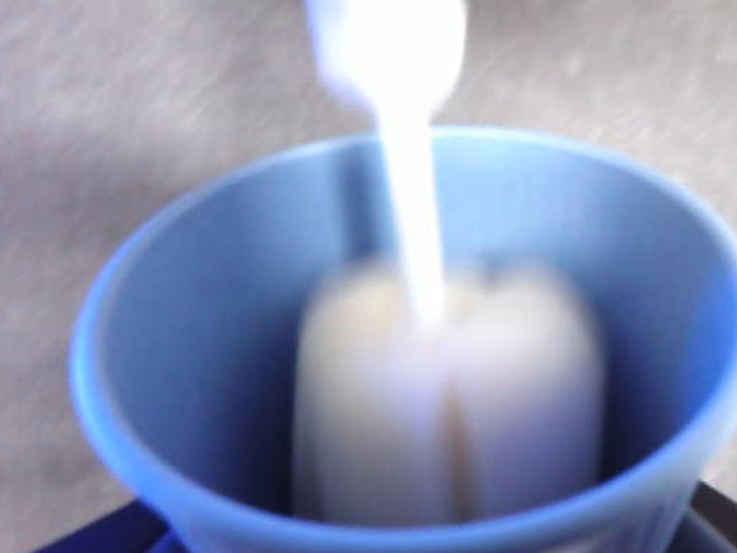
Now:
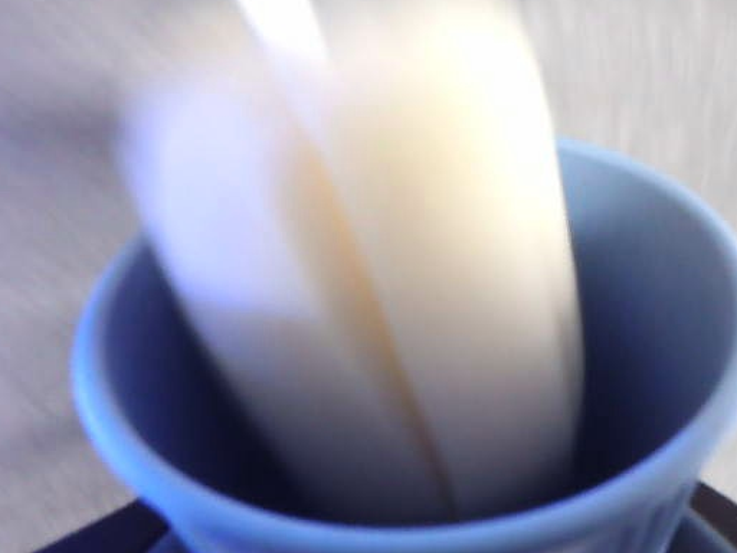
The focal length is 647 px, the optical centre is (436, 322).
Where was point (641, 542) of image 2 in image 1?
on the gripper
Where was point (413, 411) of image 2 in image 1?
hidden
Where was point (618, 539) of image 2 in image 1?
on the gripper
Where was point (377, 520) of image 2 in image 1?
on the gripper
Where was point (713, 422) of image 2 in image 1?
on the gripper
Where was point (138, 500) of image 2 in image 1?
on the gripper
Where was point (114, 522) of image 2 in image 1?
on the gripper
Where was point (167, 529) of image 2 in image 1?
on the gripper
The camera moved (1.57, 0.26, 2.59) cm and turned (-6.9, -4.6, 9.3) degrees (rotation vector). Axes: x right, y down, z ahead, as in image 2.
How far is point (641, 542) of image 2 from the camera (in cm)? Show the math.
Match in image 1: it moves with the camera, so can't triangulate
Depth ≈ 6.7 cm
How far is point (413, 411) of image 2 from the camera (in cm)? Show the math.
Match in image 1: hidden, so can't triangulate
Depth ≈ 12.0 cm
